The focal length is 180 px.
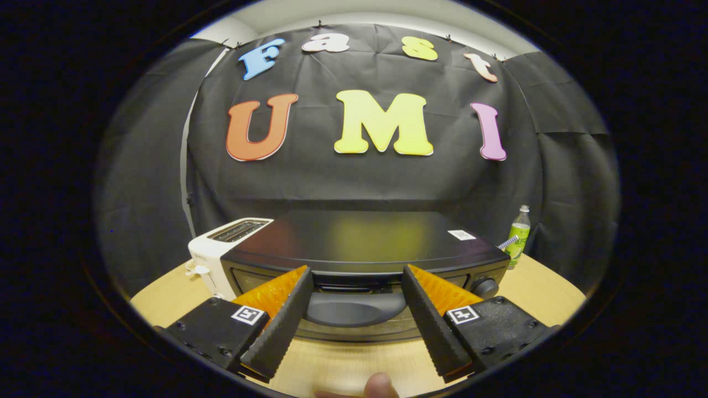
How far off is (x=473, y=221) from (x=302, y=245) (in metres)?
0.643

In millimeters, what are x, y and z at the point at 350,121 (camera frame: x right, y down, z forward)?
(-29, -309, 538)

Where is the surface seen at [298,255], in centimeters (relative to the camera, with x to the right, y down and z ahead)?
(-6.1, 6.2, 16.5)

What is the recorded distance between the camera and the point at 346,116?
53.7 centimetres

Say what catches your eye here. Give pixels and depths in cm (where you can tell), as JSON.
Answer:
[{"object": "green drink bottle", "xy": [521, 233]}, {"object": "white slot toaster", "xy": [221, 249], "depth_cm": 19.4}, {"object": "wooden table", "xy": [343, 365]}, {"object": "knob", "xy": [485, 287], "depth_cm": 12.7}, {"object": "black toaster oven", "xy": [360, 242], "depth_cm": 20.3}]

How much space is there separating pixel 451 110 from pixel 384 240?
0.670 meters

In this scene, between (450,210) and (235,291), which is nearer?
(235,291)

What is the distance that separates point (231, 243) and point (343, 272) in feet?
0.674

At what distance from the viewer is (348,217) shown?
0.315 meters

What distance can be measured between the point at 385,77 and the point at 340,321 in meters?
0.809

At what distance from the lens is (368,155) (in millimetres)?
548

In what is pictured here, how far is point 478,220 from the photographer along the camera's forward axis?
58.4 cm

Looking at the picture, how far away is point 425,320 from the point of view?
0.244 feet

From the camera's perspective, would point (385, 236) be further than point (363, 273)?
Yes

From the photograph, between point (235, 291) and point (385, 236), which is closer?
point (235, 291)

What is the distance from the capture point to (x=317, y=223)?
277 millimetres

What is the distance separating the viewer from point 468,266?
13.5 centimetres

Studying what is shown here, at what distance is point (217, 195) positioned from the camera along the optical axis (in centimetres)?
52.1
